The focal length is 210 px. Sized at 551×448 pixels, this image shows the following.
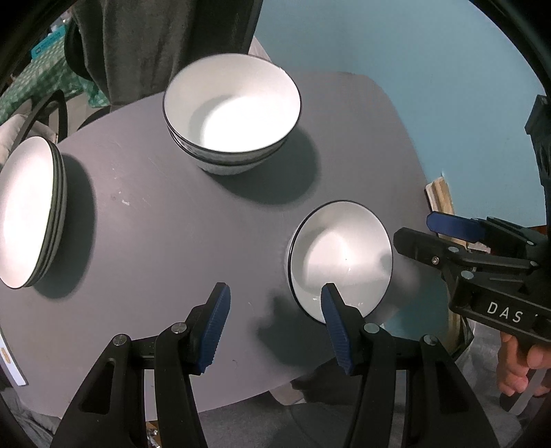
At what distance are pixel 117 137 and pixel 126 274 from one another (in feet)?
0.496

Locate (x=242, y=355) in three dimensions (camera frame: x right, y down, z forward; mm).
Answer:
(-32, 127, 193)

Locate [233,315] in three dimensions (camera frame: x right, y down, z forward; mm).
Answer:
(-40, 82, 195)

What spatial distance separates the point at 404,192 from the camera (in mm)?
247

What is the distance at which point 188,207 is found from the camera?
192 millimetres

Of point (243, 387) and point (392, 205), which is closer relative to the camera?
point (243, 387)

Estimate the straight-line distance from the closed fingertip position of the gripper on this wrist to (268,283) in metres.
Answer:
0.075

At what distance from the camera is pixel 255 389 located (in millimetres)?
193

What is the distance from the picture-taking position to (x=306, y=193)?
21.5 centimetres

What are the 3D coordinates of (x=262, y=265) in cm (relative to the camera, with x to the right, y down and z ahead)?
(-1.1, 3.1, 20.4)

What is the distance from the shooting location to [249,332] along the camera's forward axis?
0.197 metres

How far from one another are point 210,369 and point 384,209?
271 mm

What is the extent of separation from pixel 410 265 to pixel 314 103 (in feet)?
0.814

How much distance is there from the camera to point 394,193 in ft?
0.791

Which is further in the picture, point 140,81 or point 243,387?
point 140,81

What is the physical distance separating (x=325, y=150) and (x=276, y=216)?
3.80 inches

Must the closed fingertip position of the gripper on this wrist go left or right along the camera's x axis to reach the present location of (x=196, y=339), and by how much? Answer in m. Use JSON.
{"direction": "left", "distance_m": 0.029}

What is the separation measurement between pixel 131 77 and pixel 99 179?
0.274 m

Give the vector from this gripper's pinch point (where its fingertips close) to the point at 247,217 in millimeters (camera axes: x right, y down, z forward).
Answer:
(-25, -49, 72)

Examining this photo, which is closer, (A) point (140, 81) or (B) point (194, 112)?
(B) point (194, 112)

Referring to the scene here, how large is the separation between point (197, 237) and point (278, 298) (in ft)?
0.324

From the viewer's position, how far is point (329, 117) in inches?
8.89

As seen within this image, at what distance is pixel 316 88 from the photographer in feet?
0.737

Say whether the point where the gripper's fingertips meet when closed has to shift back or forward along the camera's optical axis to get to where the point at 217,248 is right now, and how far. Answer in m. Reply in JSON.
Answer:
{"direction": "forward", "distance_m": 0.066}

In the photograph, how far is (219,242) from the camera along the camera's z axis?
7.77 inches
